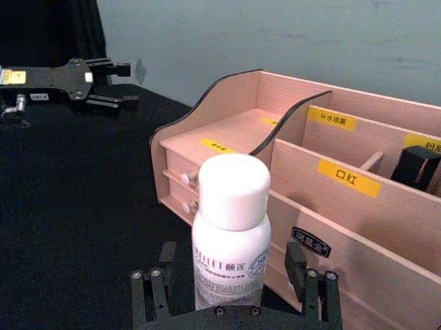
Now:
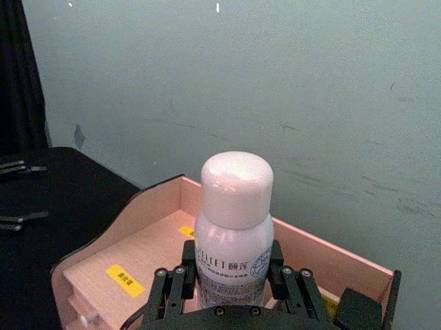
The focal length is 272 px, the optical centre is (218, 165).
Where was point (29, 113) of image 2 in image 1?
[92, 53]
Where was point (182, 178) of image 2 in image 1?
[261, 72]
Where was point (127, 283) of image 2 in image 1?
[221, 149]
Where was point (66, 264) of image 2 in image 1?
[162, 135]
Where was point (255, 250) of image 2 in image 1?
moved
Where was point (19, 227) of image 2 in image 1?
[116, 105]
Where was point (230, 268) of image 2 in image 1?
moved
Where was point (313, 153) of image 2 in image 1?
[412, 28]
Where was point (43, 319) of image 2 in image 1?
[139, 195]
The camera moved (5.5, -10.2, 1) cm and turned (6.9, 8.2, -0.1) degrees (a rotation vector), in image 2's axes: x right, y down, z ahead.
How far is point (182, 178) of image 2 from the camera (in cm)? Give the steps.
Match in image 1: (261, 72)
Lens distortion: small
Corrected for the turn = (261, 72) rotated by (-6.9, -8.2, 0.1) degrees = (221, 108)
Parallax in y = 108 - 178 = -70 px
Pixels from centre = 108 - 165 = -57 px
Depth = (focal length * move down - pixels from centre * move ahead) / parallax = (272 * (-10.2) - (-57) * 1) / (-70) = (-2774.4 - (-57)) / (-70) = -2717.4 / (-70) = 38.8 cm
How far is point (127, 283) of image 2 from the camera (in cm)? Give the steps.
Match in image 1: (221, 149)
Lens distortion: small
Corrected for the turn = (221, 149) rotated by (-6.9, -8.2, 0.1) degrees = (182, 182)
Parallax in y = 182 - 283 = -101 px
Pixels from centre = 182 - 165 = 17 px
Depth = (focal length * move down - pixels from centre * move ahead) / parallax = (272 * (-10.2) - 17 * 1) / (-101) = (-2774.4 - 17) / (-101) = -2791.4 / (-101) = 27.6 cm
